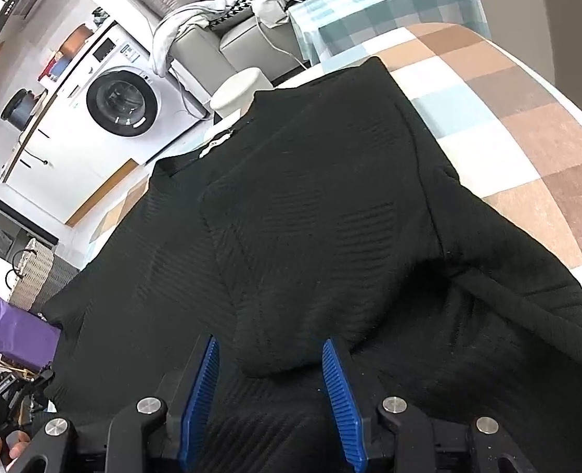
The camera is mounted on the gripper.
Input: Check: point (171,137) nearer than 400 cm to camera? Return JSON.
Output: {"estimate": true}
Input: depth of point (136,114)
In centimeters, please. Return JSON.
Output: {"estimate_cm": 187.0}
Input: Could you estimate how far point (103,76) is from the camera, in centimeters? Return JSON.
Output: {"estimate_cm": 158.9}
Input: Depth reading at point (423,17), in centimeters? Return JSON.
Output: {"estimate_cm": 77.6}
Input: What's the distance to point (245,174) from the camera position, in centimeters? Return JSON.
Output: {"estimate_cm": 32.9}
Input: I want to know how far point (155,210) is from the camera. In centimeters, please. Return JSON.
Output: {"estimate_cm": 41.2}
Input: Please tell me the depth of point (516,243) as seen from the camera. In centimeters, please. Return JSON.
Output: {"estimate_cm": 12.5}
